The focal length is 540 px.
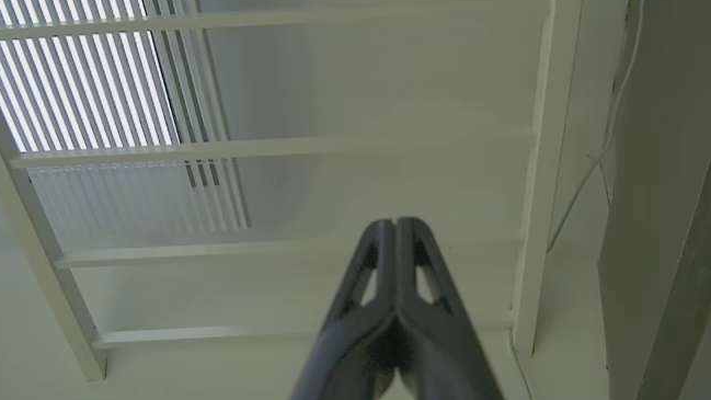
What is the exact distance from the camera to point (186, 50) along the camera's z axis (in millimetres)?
793

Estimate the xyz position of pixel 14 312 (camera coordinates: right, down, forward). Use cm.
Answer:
(-67.6, 22.5, 108.5)

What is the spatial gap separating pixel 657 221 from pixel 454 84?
393 millimetres

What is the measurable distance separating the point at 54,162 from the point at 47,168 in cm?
3.4

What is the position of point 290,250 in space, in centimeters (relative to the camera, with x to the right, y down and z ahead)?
(-10.6, 8.5, 90.6)

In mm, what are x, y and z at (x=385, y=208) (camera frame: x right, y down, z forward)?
(61, 18, 1066)

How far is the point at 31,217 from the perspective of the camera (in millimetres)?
870

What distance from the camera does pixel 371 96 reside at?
953mm

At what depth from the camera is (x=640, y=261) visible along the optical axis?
850 millimetres

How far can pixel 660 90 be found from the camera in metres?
0.76

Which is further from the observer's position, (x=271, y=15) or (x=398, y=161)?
(x=398, y=161)

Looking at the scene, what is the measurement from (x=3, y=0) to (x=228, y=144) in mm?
363

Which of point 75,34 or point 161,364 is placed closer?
point 75,34

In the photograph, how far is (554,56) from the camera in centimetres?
70.5

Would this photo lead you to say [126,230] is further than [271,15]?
Yes

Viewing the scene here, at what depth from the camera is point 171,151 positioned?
2.670 feet

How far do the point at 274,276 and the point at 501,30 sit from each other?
61.6cm

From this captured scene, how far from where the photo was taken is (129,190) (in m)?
0.97

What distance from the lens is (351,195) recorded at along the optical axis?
1.05 m

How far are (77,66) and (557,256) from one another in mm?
902

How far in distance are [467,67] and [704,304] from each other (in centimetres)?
51.9
